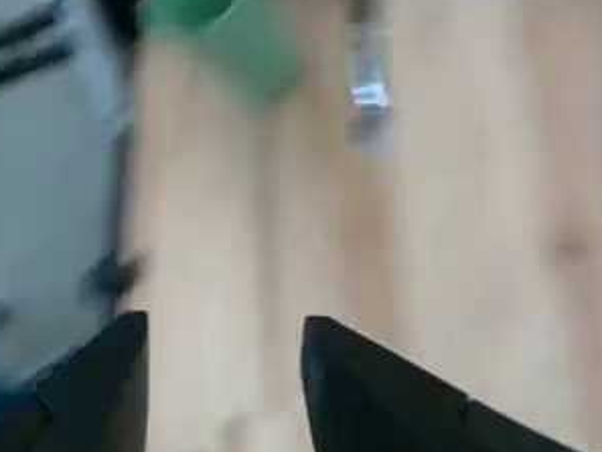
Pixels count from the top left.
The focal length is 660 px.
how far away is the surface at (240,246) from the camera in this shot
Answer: 519 millimeters
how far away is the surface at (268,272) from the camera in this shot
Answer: 502 millimeters
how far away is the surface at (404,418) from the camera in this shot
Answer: 74 millimeters
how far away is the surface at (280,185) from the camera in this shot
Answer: 523 millimeters
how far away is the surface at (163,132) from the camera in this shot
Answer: 590 millimeters
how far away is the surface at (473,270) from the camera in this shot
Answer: 448 millimeters
